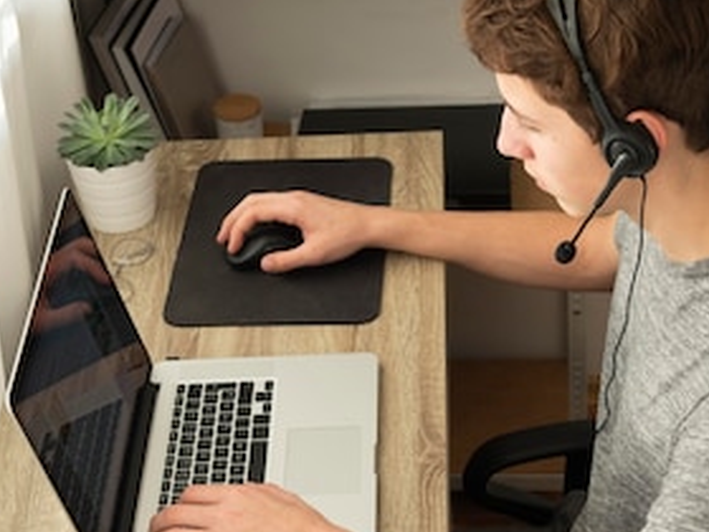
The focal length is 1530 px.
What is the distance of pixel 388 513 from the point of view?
1.50 meters

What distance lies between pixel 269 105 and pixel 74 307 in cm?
103

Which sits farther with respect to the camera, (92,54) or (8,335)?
(92,54)

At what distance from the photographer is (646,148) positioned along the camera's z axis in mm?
1274

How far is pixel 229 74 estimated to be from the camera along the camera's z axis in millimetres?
2452

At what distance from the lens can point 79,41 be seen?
2221 millimetres

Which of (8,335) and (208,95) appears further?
(208,95)

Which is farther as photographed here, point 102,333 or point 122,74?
point 122,74

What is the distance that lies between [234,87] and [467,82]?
37 cm

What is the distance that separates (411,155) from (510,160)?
0.79 feet

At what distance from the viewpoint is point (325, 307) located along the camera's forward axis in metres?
1.79

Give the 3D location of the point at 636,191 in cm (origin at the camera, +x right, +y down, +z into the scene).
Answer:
(25, -7, 137)

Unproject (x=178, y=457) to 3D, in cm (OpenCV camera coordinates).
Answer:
(-18, 20, 157)

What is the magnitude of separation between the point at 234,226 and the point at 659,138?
2.31ft

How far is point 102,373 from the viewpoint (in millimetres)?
1517

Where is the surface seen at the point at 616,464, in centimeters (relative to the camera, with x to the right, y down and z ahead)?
(26, 20, 152)

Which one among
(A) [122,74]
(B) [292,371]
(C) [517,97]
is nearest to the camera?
(C) [517,97]

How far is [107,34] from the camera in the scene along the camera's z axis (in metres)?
2.14

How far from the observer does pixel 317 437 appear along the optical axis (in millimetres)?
1586

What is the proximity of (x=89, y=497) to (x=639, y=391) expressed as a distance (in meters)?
0.53

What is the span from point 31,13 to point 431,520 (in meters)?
0.84

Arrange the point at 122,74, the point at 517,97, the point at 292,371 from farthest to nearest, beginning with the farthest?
the point at 122,74 → the point at 292,371 → the point at 517,97

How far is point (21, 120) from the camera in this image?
1822 millimetres
